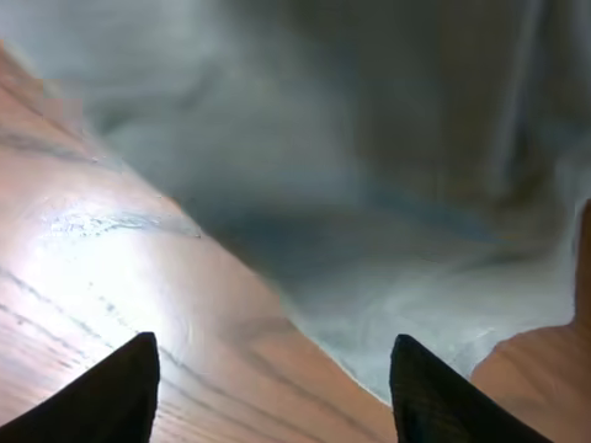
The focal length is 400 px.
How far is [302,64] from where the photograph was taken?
184 millimetres

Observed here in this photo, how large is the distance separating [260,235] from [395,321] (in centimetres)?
8.6

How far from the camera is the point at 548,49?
0.196m

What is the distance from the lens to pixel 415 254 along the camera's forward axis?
0.209 meters

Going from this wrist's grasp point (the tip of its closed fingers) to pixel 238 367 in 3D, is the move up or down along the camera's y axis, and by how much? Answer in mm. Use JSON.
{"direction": "down", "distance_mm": 42}

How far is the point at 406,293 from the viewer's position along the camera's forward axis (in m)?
0.213

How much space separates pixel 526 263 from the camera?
219 mm

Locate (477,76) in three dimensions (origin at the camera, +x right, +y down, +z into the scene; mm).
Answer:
(86, -69, 193)

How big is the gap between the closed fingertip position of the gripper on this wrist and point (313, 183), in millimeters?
114

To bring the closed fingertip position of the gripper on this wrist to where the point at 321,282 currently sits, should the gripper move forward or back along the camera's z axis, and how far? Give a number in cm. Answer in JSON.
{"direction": "forward", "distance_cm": 11.0}

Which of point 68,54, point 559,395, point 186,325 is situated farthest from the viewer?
point 559,395

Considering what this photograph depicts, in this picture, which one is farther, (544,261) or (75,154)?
(544,261)

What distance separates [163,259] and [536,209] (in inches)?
7.47

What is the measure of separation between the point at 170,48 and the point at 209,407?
180mm

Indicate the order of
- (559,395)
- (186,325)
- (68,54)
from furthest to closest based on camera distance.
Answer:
(559,395) → (186,325) → (68,54)

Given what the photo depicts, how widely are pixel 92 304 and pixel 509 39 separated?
0.776 ft

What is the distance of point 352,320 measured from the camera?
0.693ft

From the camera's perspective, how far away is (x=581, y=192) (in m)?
0.213

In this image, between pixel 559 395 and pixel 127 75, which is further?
pixel 559 395

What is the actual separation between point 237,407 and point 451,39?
21.3 centimetres

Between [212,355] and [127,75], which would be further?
[212,355]

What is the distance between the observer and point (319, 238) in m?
0.200

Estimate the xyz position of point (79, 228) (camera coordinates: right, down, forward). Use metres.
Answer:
(-0.102, 0.003, 0.183)

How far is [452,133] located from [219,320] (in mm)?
148

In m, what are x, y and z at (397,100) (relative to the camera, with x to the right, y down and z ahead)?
(0.048, -0.058, 0.192)

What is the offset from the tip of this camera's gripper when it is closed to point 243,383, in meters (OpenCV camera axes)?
(-0.023, 0.051, 0.114)

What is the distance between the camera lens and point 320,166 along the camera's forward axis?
194 mm
